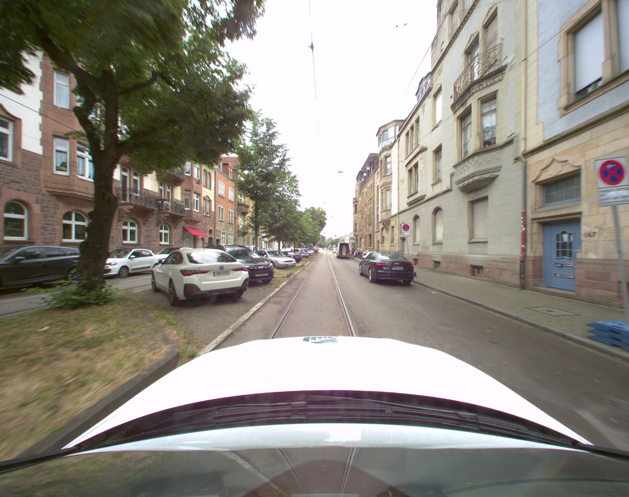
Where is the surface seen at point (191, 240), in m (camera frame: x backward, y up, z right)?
(-27.70, 0.77, -15.05)

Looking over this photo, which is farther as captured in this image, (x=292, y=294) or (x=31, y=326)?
(x=292, y=294)

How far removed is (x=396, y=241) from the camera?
74.5 feet

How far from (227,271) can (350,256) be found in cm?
2910

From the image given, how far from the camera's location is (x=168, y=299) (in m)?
6.74

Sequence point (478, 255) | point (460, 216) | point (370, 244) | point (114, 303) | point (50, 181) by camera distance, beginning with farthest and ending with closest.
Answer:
point (370, 244) > point (50, 181) > point (460, 216) > point (478, 255) > point (114, 303)

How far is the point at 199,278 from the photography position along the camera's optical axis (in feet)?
18.5

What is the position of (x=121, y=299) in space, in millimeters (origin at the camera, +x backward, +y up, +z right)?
(-5943, -1296, -4992)

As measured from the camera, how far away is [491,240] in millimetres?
9741

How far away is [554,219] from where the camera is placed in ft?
23.6

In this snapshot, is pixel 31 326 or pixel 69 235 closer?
pixel 31 326

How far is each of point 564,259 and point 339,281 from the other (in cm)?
757

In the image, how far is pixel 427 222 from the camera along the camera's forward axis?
624 inches

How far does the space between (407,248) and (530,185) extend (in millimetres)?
11942

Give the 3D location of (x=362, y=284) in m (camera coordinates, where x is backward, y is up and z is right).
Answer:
(-10.16, -1.59, 1.90)

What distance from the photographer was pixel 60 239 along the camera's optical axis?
13.4m

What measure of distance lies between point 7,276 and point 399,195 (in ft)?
76.8

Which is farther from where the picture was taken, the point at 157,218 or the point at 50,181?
the point at 157,218

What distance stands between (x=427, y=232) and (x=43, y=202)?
22334mm

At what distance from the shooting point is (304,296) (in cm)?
740

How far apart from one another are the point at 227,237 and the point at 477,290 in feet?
112

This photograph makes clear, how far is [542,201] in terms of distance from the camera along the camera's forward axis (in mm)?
7799

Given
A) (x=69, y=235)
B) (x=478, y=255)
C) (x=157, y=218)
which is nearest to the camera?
(x=478, y=255)
